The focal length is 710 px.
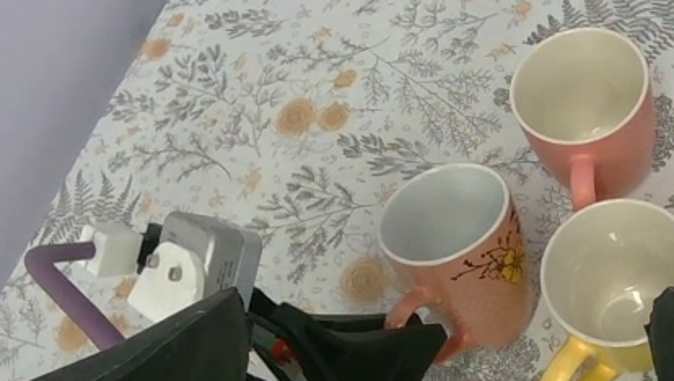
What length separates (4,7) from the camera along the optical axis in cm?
74.4

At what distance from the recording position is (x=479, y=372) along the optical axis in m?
0.46

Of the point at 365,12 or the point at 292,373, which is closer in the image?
the point at 292,373

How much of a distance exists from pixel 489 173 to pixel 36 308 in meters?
0.47

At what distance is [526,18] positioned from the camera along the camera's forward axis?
57.0 cm

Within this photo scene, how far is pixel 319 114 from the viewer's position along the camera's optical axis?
0.63 m

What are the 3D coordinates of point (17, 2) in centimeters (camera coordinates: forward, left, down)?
(75.3, 30.8, -18.3)

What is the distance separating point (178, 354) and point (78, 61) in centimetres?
75.9

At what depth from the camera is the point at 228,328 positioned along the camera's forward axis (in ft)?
0.46

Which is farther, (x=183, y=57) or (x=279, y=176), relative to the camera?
(x=183, y=57)

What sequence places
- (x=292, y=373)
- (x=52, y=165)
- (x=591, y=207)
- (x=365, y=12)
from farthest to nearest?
1. (x=52, y=165)
2. (x=365, y=12)
3. (x=591, y=207)
4. (x=292, y=373)

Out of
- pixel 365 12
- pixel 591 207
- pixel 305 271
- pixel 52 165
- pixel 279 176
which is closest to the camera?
pixel 591 207

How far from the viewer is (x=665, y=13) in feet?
1.67

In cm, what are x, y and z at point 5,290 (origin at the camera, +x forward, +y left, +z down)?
(72.4, 31.1, 9.7)

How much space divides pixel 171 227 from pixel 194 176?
0.39 meters

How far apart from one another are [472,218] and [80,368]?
344 mm

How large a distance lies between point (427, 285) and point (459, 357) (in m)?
0.11

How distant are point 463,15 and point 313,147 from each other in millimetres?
172

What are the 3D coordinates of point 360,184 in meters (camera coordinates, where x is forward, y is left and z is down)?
(0.574, -0.021, -0.004)

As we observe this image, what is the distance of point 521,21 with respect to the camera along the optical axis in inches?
22.48

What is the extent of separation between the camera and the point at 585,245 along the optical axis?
37.4 cm

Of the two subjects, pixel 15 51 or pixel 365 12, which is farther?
pixel 15 51

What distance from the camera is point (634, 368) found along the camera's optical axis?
36.4cm
